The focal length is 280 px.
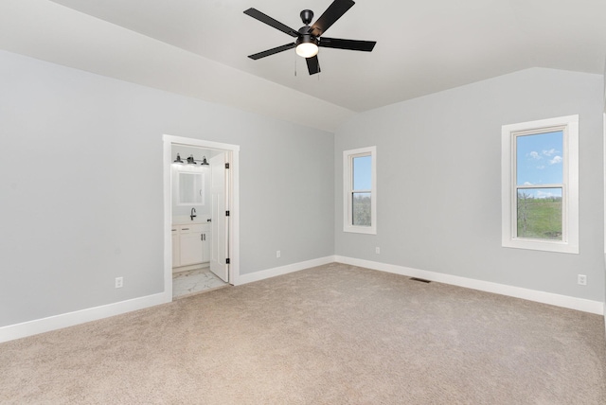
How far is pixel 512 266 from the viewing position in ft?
12.3

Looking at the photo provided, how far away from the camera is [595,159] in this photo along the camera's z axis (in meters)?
3.19

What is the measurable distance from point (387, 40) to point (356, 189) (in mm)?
3174

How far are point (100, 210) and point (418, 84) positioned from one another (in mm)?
4453

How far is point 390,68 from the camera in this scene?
356 centimetres

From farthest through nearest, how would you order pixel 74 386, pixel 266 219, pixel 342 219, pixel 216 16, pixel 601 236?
pixel 342 219 → pixel 266 219 → pixel 601 236 → pixel 216 16 → pixel 74 386

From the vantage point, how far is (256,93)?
4.14 m

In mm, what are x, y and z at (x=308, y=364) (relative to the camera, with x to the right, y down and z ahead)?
(42, 1304, 2262)

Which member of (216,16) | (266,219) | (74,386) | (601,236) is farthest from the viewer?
(266,219)

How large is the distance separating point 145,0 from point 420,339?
3.81 metres

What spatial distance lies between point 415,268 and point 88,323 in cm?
452

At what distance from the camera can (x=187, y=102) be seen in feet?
12.7

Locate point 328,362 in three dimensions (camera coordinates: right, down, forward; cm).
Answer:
(20, 130, 228)

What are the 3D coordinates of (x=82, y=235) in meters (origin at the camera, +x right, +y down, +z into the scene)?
(-2.40, 0.36, 3.08)

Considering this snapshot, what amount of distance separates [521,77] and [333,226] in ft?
12.6

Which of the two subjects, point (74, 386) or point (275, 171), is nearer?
point (74, 386)

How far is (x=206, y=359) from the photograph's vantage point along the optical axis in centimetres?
235

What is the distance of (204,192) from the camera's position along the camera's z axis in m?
6.16

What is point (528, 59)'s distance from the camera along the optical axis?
3.29 m

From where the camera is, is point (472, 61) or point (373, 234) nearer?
point (472, 61)

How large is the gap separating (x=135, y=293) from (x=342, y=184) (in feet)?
13.3

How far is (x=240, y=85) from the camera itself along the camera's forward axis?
153 inches

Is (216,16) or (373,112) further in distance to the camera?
(373,112)
